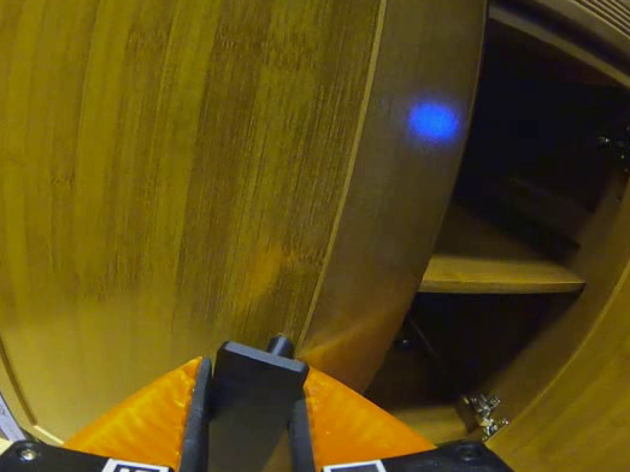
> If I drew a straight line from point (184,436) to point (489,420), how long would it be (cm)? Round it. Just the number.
44
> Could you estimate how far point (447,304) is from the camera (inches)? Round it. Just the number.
23
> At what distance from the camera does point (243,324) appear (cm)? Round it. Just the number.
14
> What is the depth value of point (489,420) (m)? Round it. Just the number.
0.39
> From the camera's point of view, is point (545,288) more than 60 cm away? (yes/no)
no
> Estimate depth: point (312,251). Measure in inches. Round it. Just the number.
5
